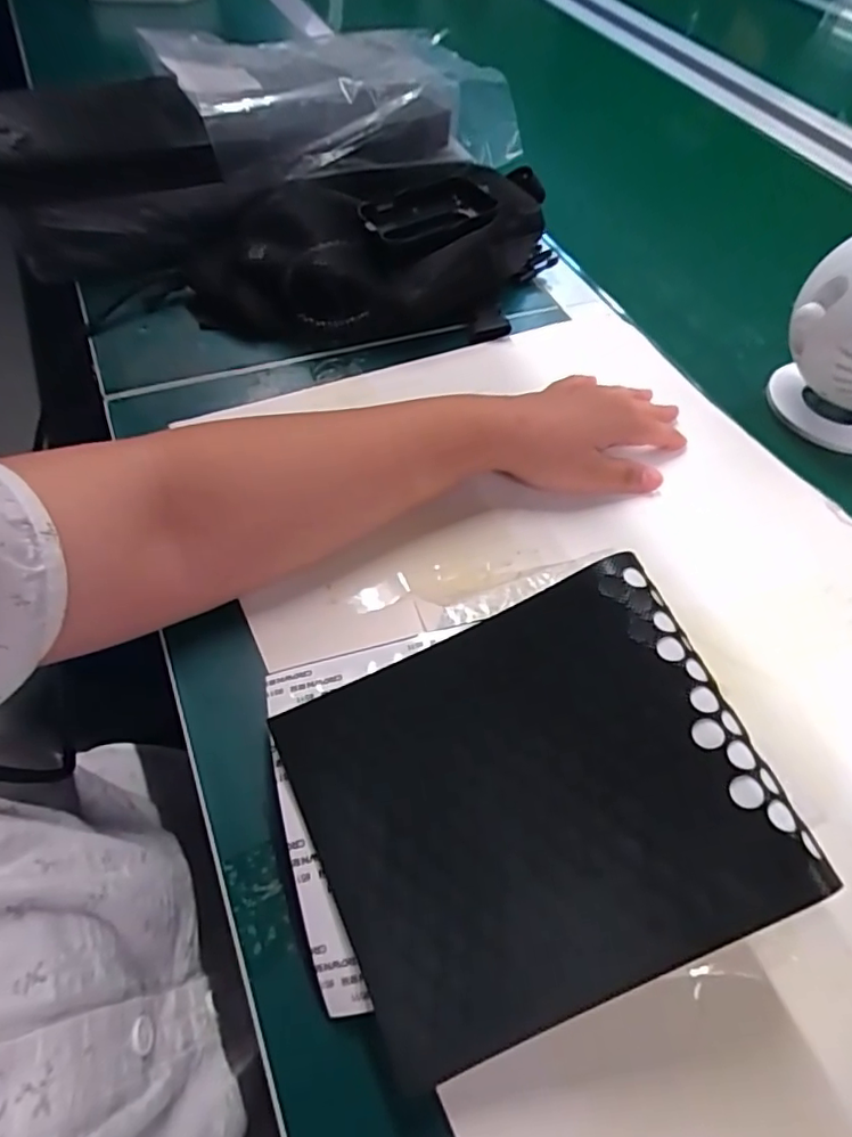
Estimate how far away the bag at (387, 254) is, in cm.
49.2
